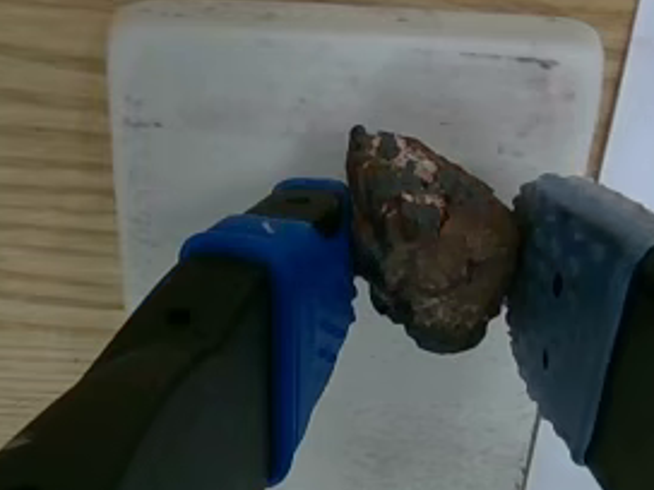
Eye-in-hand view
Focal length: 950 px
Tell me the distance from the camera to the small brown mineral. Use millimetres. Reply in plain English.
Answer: The distance between the lens and the small brown mineral is 126mm.
